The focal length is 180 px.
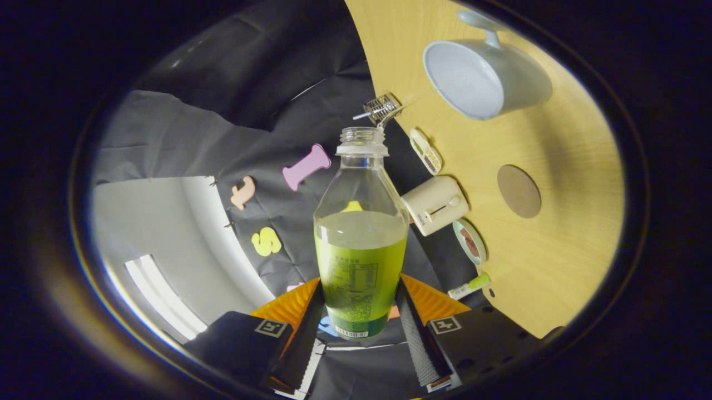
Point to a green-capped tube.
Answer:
[470, 285]

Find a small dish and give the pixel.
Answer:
(470, 241)

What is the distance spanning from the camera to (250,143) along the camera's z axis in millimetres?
926

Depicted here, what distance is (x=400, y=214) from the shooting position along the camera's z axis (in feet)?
0.315

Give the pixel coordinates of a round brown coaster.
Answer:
[519,191]

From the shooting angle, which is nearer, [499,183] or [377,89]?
[499,183]

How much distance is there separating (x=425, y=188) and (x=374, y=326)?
0.410m

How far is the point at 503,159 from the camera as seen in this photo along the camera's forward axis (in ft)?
0.650

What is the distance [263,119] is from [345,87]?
52.8 cm

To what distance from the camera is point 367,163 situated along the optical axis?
0.308ft

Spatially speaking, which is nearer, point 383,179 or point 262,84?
point 383,179

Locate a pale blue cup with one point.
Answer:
(484,77)

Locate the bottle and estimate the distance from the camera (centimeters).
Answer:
(361,244), 8.6 centimeters

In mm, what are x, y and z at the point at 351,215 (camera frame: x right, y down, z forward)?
(-5, 7, 89)

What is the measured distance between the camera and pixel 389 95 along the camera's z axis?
0.445 metres

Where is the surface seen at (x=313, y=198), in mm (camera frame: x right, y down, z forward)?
(-254, -31, 934)

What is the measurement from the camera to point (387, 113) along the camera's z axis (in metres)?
0.480

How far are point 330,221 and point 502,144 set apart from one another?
0.257 metres

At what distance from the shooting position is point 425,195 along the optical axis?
0.439 metres

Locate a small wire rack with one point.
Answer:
(381, 106)

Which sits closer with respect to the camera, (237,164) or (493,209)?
(493,209)

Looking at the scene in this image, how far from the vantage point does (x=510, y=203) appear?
0.786 feet

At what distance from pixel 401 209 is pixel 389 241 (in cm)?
2.2
